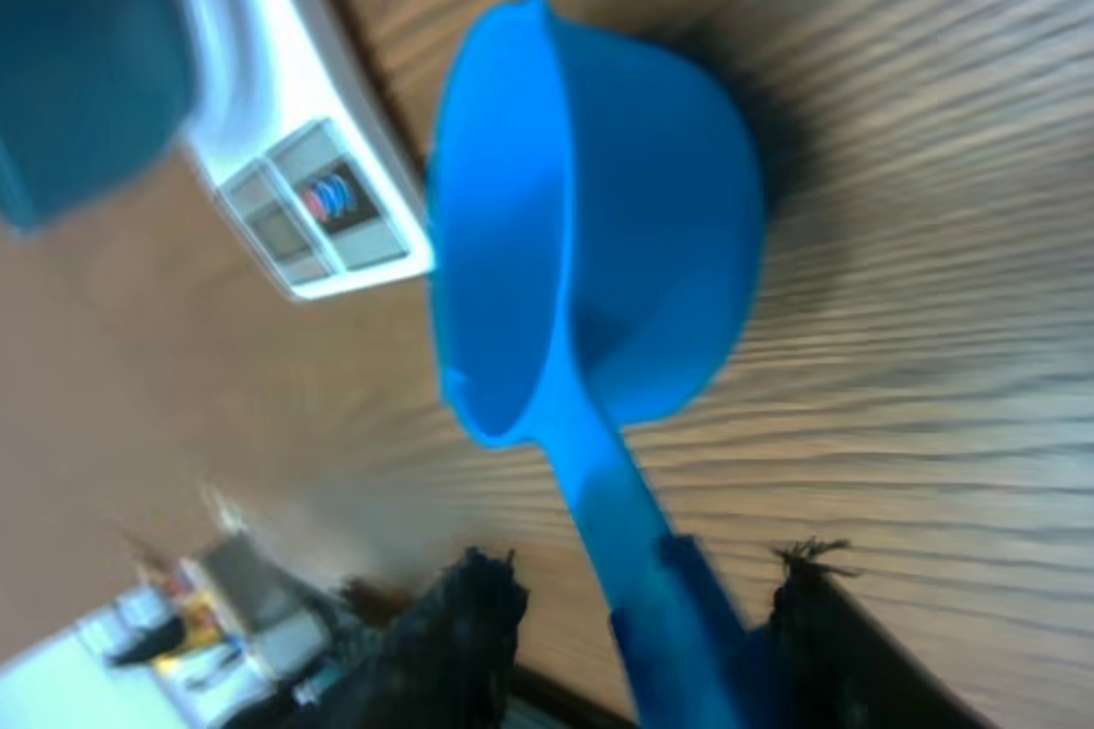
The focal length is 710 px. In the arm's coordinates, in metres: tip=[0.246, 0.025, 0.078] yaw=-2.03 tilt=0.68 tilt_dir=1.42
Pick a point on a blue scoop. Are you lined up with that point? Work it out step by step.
Blue scoop: at (599, 205)
Going straight down, the gripper lands at: (907, 303)
Gap right in the image ≈ -0.032 m
Gap up in the image ≈ 0.036 m
Image right, in the arm's axes = (cos(yaw), sin(yaw)) = (cos(-2.03), sin(-2.03)) = (-0.443, -0.896)
Image up, in the arm's axes = (-sin(yaw), cos(yaw)) = (0.896, -0.443)
Move = gap right × image right + gap up × image up = -0.032 × (-0.443, -0.896) + 0.036 × (0.896, -0.443) = (0.046, 0.013) m
Goal = tip + move = (0.246, 0.025) + (0.046, 0.013) = (0.292, 0.038) m
Distance to move = √(0.046² + 0.013²) = 0.048 m
Lined up (within 0.02 m)? 0.048 ≥ 0.02, so no
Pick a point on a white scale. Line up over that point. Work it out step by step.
White scale: at (314, 177)
Going straight down, the gripper lands at: (907, 303)
Gap right in the image ≈ -0.220 m
Gap up in the image ≈ -0.023 m, after correcting for the viewing angle (in raw pixels, the point is above the landing spot)
Image right, in the arm's axes = (cos(yaw), sin(yaw)) = (cos(-2.03), sin(-2.03)) = (-0.443, -0.896)
Image up, in the arm's axes = (-sin(yaw), cos(yaw)) = (0.896, -0.443)
Move = gap right × image right + gap up × image up = -0.220 × (-0.443, -0.896) + (-0.023) × (0.896, -0.443) = (0.077, 0.207) m
Goal = tip + move = (0.246, 0.025) + (0.077, 0.207) = (0.323, 0.232) m
Distance to move = √(0.077² + 0.207²) = 0.221 m
Lined up before moving (within 0.02 m)? 0.221 ≥ 0.02, so no
